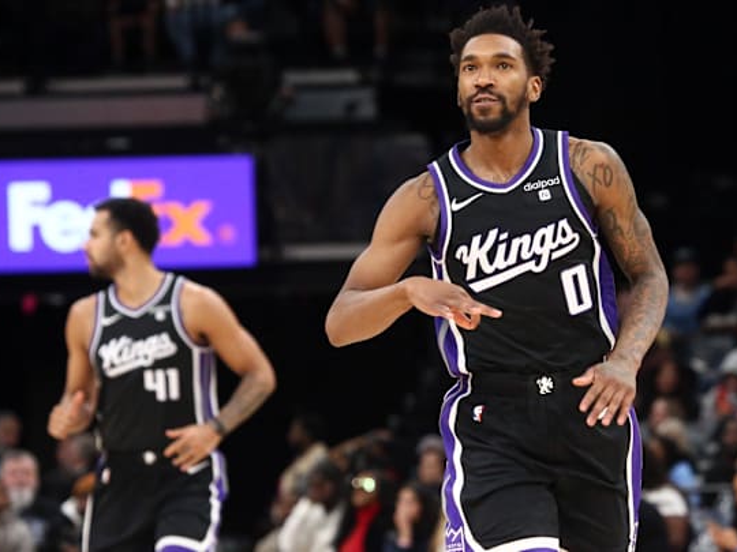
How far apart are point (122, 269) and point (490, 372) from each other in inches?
112

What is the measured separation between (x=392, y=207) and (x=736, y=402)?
338 inches

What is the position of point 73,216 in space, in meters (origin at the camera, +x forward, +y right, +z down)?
(16.94, -2.43, -0.49)

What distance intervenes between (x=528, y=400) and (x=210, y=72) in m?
12.1

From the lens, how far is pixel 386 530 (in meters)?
13.3

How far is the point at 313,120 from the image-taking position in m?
17.9

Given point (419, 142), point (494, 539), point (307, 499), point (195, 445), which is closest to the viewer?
point (494, 539)

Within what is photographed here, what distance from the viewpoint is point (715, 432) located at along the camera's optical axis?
14.3m

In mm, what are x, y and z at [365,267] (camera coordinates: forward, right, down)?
(6505, -11, -26)

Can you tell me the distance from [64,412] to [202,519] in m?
0.76

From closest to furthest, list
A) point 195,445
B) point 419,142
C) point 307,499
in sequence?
point 195,445 → point 307,499 → point 419,142

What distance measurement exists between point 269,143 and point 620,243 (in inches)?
438

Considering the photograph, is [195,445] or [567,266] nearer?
[567,266]

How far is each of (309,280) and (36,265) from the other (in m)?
2.31

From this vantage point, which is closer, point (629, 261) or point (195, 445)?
point (629, 261)

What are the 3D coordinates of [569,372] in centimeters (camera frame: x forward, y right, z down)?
(634, 62, 30)

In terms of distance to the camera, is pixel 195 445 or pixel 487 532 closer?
pixel 487 532

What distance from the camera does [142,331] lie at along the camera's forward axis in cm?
863

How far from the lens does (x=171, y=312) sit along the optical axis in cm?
867

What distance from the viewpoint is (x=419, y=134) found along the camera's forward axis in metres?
17.5

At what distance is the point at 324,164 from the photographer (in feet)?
57.2

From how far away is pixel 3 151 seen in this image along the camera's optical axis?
17.2m

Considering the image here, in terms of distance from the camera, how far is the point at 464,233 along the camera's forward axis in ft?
20.9
